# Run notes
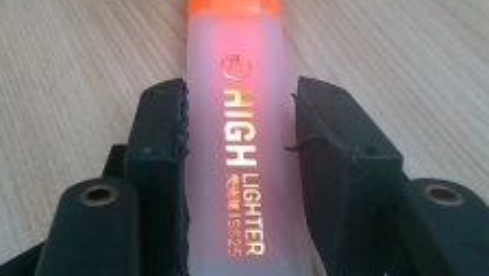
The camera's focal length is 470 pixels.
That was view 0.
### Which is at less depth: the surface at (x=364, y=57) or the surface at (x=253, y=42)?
the surface at (x=253, y=42)

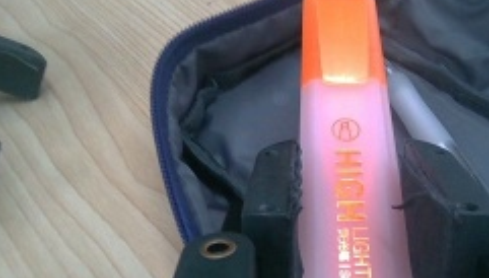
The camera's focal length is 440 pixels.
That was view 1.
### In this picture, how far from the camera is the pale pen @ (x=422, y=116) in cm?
15.3 centimeters

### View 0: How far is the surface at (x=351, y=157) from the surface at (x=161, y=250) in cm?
3.3 centimeters

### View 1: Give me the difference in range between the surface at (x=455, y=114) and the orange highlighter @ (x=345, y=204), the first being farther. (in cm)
7.1 centimeters

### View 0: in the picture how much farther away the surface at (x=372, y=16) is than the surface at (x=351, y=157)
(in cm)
6.2 centimeters

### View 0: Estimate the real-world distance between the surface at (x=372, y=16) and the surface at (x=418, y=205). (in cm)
7.9 centimeters

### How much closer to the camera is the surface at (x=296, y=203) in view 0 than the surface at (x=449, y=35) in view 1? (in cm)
8.7 centimeters

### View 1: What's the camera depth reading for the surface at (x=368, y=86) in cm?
10.6 centimeters

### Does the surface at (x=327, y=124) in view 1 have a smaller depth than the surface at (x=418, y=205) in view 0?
no

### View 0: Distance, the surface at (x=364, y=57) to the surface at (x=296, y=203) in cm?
5.9 centimeters

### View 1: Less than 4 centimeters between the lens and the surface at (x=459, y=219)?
no

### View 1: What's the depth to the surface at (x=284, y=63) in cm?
18.9 centimeters

